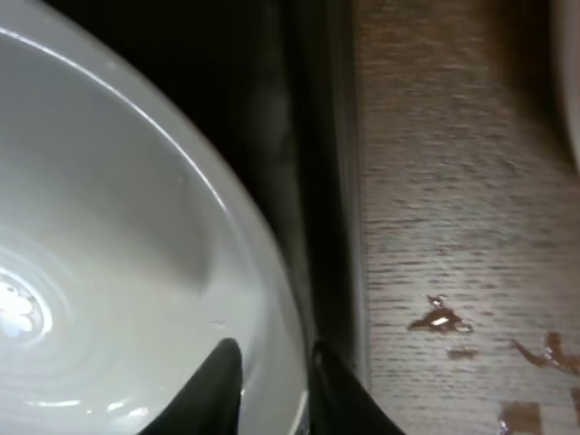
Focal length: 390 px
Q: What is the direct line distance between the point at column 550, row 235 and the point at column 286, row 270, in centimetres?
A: 7.0
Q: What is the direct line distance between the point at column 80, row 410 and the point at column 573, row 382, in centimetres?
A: 16.4
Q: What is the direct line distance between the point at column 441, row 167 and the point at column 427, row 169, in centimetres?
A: 0.4
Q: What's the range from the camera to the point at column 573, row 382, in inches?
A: 5.2
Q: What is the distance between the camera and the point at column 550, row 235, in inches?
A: 4.2
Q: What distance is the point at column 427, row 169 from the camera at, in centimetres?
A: 9.8
